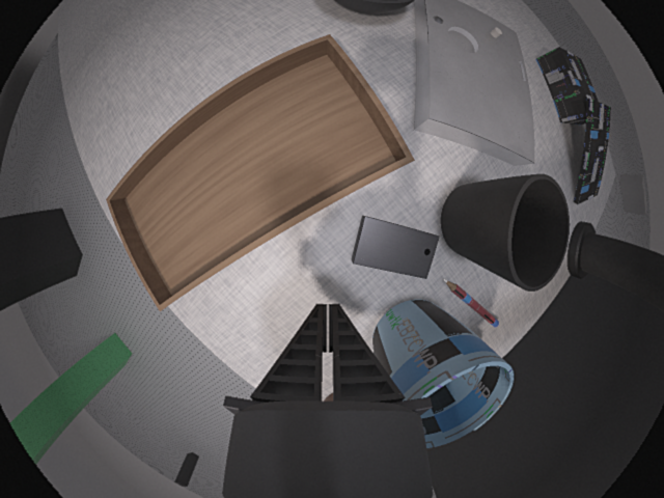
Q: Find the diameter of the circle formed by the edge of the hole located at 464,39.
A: 3.5 centimetres.
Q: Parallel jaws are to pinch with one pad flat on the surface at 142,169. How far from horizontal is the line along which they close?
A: 2 deg.
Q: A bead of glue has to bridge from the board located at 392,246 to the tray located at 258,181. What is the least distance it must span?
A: 2.1 centimetres.
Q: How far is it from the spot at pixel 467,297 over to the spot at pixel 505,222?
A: 12.3 centimetres.
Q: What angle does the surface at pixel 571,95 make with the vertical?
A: 0 deg.
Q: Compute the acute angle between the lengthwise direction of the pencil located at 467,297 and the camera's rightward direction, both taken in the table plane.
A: 35 deg.
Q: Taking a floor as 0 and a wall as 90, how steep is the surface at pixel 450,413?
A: 89 deg.
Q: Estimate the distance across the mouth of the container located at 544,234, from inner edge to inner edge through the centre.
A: 7.3 centimetres.
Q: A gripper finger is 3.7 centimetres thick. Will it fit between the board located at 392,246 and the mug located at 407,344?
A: No.
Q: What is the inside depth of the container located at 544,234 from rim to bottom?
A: 9.0 centimetres.
